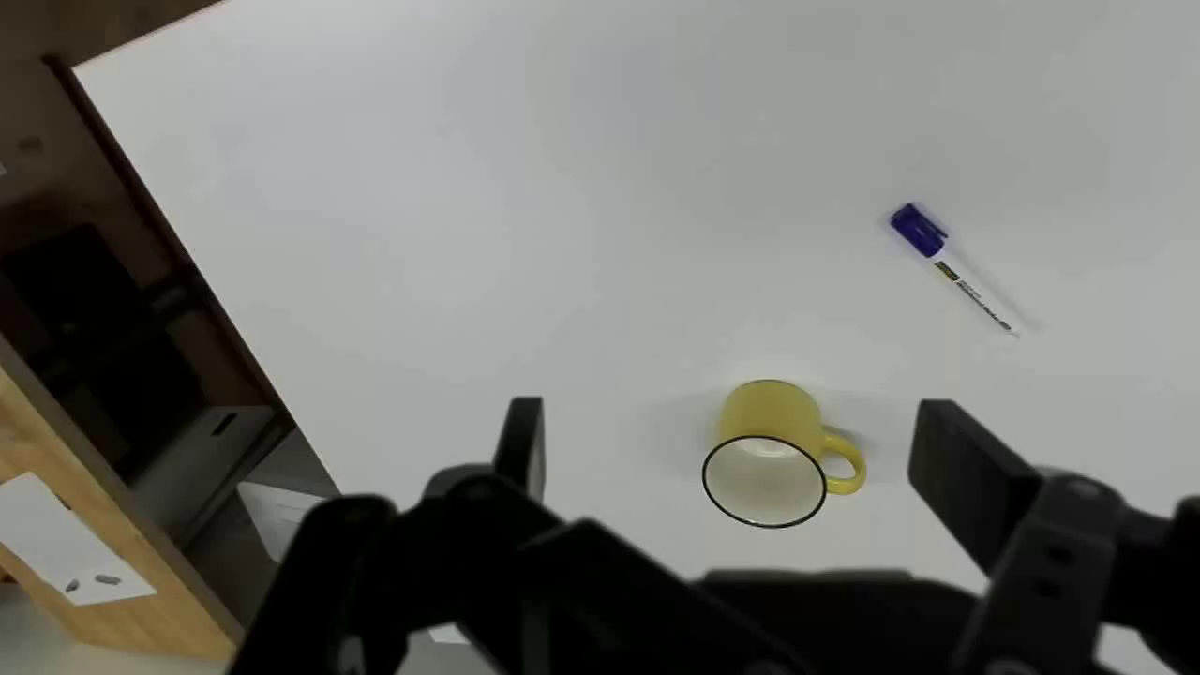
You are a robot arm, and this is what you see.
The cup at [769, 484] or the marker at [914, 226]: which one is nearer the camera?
The marker
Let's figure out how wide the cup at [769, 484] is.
4.4 inches
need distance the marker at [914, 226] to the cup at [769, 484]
9.9 inches
